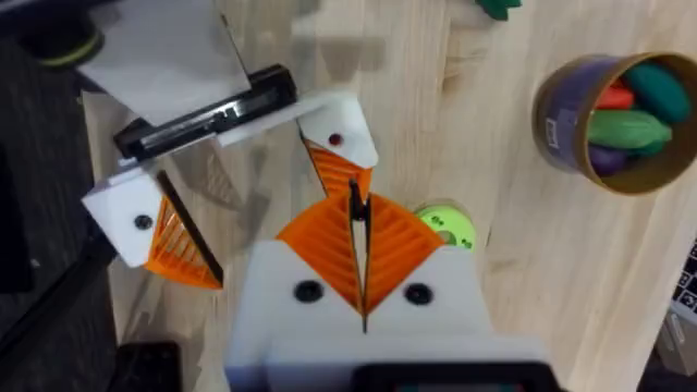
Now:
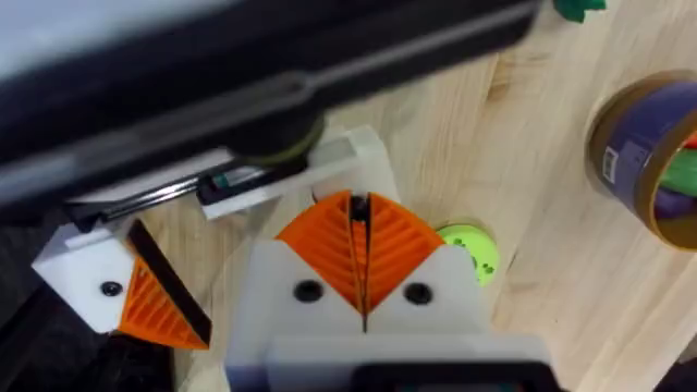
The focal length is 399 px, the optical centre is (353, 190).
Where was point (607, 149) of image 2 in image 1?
[547, 121]
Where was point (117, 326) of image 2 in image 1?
[146, 260]
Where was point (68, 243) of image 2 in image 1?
[110, 180]
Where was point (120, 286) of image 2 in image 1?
[150, 220]
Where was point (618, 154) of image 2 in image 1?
[555, 121]
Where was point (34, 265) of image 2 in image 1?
[83, 199]
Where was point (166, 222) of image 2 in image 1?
hidden
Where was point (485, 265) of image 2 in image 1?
[463, 240]
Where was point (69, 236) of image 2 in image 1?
[111, 175]
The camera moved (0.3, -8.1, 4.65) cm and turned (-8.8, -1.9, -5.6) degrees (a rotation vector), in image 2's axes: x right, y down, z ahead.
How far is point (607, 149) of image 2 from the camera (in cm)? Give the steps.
Same point in image 1: (547, 121)
Lens distortion: small
Corrected for the turn = (547, 121) rotated by (8.8, 1.9, 5.6) degrees = (580, 75)
Disparity in y = 75 - 149 = -74 px
Pixels from centre = 75 - 190 = -115 px
Depth = (focal length * move down - pixels from centre * move ahead) / disparity = (399 * (-8.1) - (-115) * 4.65) / (-74) = (-3231.9 - (-534.75)) / (-74) = -2697.15 / (-74) = 36.4 cm
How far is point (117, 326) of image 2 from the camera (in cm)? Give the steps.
Same point in image 1: (146, 260)
Lens distortion: small
Corrected for the turn = (146, 260) rotated by (8.8, 1.9, 5.6) degrees = (162, 178)
Disparity in y = 178 - 326 = -148 px
Pixels from centre = 178 - 190 = -12 px
Depth = (focal length * move down - pixels from centre * move ahead) / disparity = (399 * (-8.1) - (-12) * 4.65) / (-148) = (-3231.9 - (-55.8)) / (-148) = -3176.1 / (-148) = 21.5 cm
